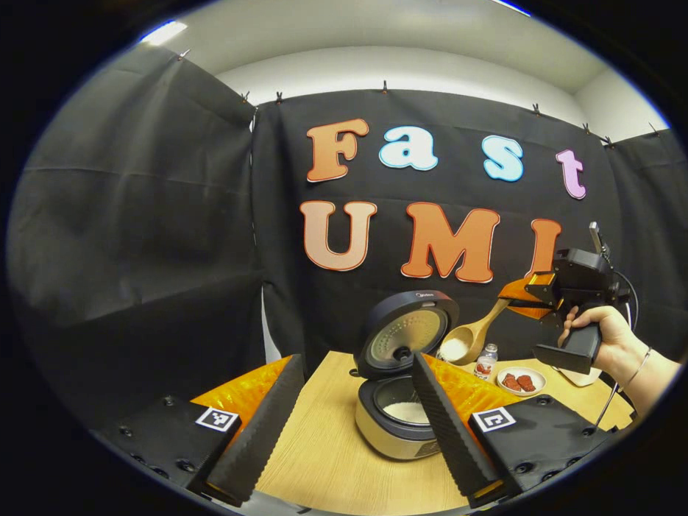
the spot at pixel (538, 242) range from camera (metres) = 0.71
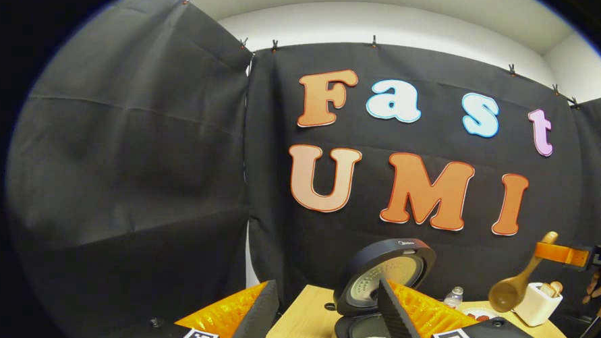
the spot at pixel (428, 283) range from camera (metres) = 0.69
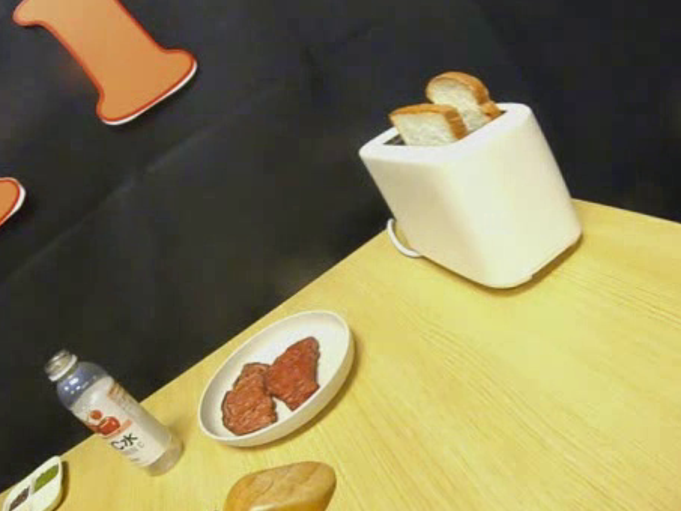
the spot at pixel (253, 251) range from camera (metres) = 0.73
